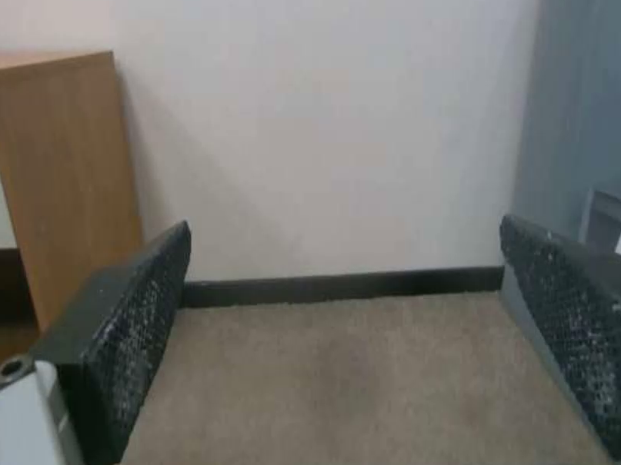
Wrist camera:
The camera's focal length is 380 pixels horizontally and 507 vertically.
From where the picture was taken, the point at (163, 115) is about 30.2 in away.
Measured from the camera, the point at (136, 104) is 29.8 in away.
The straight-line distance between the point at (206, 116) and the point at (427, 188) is 19.9 in.
